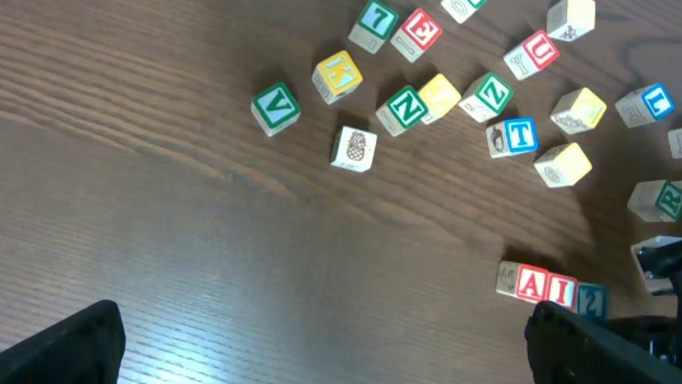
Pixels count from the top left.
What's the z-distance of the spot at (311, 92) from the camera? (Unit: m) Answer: 0.370 m
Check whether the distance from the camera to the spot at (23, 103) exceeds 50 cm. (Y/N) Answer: N
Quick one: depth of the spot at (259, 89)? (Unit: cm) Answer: 36.0 cm
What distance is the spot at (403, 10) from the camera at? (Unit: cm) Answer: 39.6 cm
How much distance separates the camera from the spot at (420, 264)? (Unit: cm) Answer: 38.1 cm
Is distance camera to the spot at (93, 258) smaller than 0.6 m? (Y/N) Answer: Y
